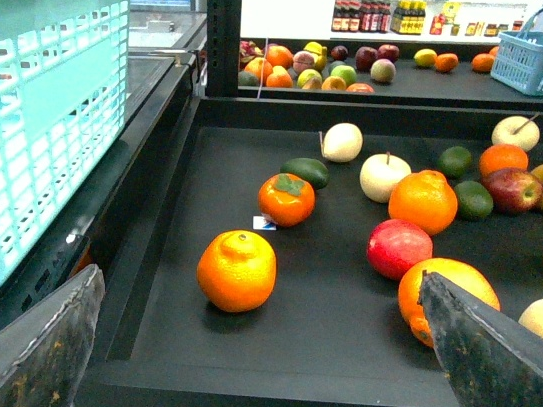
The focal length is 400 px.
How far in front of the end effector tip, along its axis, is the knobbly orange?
284 mm.

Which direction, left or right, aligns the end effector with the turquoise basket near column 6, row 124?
Left.

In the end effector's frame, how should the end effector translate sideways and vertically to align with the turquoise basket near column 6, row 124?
155 mm left, 20 mm down.

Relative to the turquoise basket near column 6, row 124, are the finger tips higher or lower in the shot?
Lower.

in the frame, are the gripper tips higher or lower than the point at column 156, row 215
Lower.

